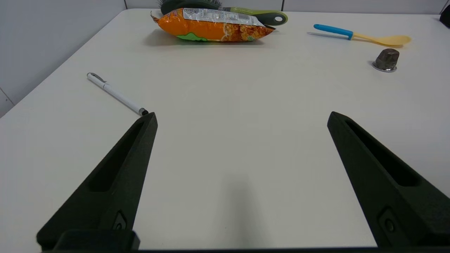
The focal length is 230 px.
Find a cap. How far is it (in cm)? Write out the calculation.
Position in the image: (385, 60)
Edges: (383, 71), (387, 48)
Apparent size = sqrt((387 - 383)^2 + (71 - 48)^2) = 23 px
Physical size: about 3.5 cm
Distance = focal length * physical size / apparent size = 230 * 3.5 / 23 = 35.0 cm
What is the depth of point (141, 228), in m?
0.175
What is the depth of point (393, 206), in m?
0.072
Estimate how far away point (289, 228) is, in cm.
17.5
